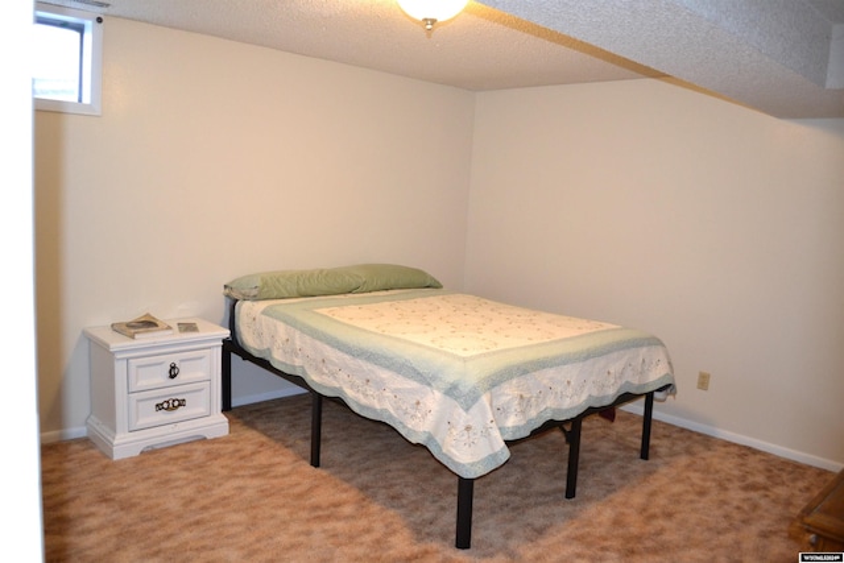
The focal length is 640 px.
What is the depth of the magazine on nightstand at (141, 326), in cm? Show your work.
Edges: (112, 330), (169, 323)
Physical size ≈ 29.5 cm
Size in pixels = √((169 − 112)² + (330 − 323)²) = 57 px
Depth = focal length × physical size ÷ size in pixels = 640 × 29.5 ÷ 57 = 331.2 cm
